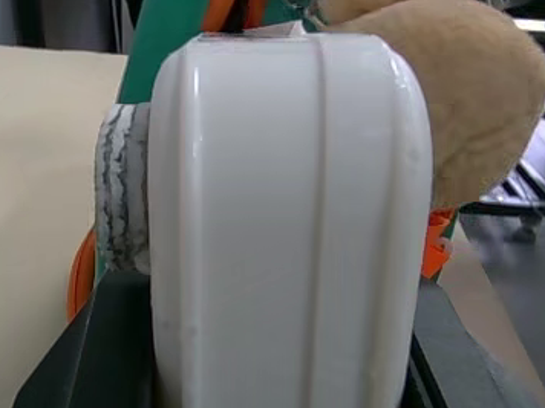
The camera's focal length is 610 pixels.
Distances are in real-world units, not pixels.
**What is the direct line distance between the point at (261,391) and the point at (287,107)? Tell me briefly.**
2.9 cm or so.

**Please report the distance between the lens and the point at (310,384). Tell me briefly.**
About 6.0 cm.

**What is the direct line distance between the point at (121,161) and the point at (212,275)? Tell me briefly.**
About 2.3 cm, straight-line.

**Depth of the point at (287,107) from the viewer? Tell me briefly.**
Roughly 6.1 cm.

